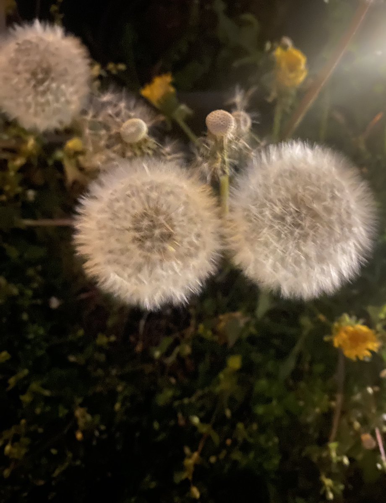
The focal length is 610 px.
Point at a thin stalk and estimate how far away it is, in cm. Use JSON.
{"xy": [338, 395], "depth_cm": 28.4}
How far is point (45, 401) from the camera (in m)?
0.304
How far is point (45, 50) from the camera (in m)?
0.253
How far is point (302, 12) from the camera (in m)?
0.359
